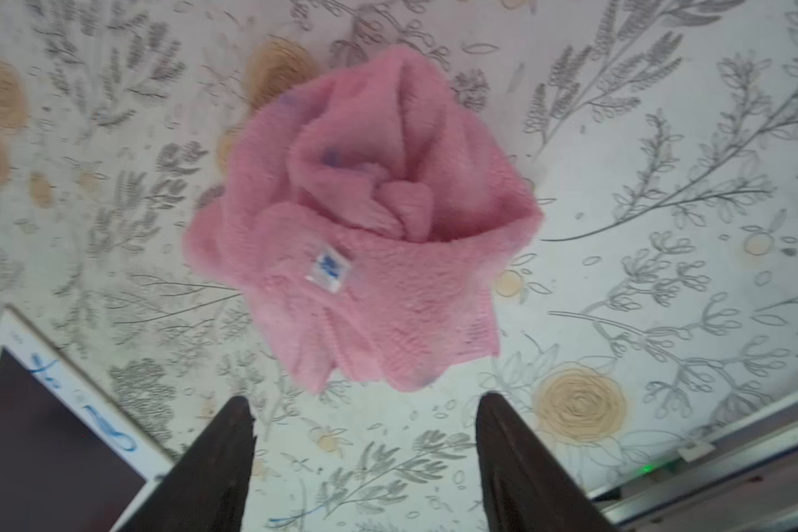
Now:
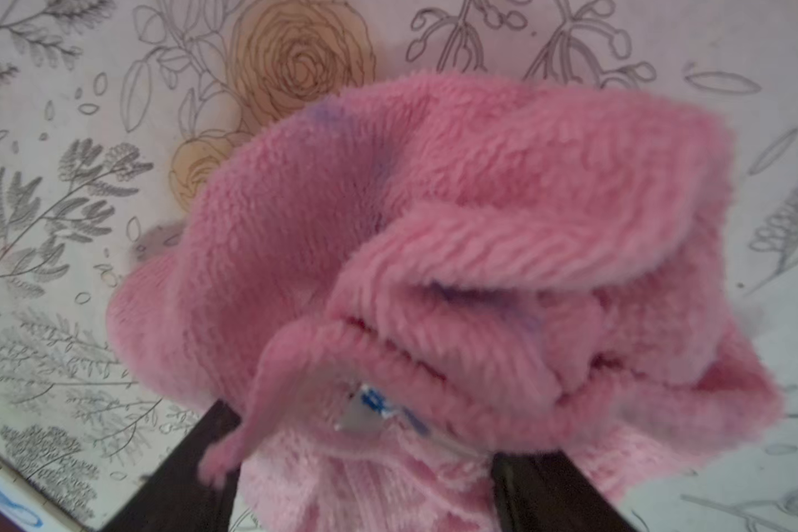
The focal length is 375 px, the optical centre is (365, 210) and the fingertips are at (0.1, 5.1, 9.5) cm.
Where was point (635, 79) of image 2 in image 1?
[440, 55]
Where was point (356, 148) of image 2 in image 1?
[303, 114]
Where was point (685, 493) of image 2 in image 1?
[550, 310]
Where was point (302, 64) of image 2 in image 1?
[280, 79]
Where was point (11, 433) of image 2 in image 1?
[116, 371]
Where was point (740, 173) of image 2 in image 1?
[503, 91]
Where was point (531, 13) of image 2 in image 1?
[384, 33]
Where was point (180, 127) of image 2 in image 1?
[221, 126]
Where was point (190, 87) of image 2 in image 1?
[225, 103]
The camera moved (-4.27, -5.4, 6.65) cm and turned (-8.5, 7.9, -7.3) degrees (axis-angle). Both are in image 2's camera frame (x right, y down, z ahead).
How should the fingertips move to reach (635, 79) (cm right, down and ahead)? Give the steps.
Match in image 1: (440, 55)
Lens distortion: small
Without the rotation = (440, 55) rotated by (8.5, -7.9, 7.3) degrees = (415, -2)
Disparity in x = 415 - 635 = -220 px
Pixels from centre = 415 - 365 = 50 px
Depth = (focal length · move right - pixels from centre · move ahead) / disparity = (375 · (-4.27) - 50 · 6.65) / (-220) = (-1601.25 - 332.5) / (-220) = -1933.75 / (-220) = 8.8 cm
Right of the camera ≈ 6.3 cm
Down from the camera ≈ -2.9 cm
Offset = (right, down, depth) - fingertips = (6.3, -2.9, 8.8) - (0.1, 5.1, 9.5) = (6.2, -8.0, -0.7) cm
Between the fingers? no
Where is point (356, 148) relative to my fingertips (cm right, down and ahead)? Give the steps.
Match in image 1: (303, 114)
Lens distortion: small
Without the rotation = (303, 114) rotated by (8.5, -7.9, 7.3) degrees = (261, 36)
Disparity in y = 36 - 148 = -112 px
Pixels from centre = 36 - 210 = -174 px
Depth = (focal length · move down - pixels from centre · move ahead) / disparity = (375 · (-5.4) - (-174) · 6.65) / (-112) = (-2025 - (-1157.1)) / (-112) = -867.9 / (-112) = 7.7 cm
Right of the camera = (x - centre x) · depth / focal length = (356 - 365) · 7.7 / 375 = -0.2 cm
Down from the camera = (y - centre y) · depth / focal length = (148 - 210) · 7.7 / 375 = -1.3 cm
Offset = (right, down, depth) - fingertips = (-0.2, -1.3, 7.7) - (0.1, 5.1, 9.5) = (-0.3, -6.4, -1.8) cm
Between the fingers? no
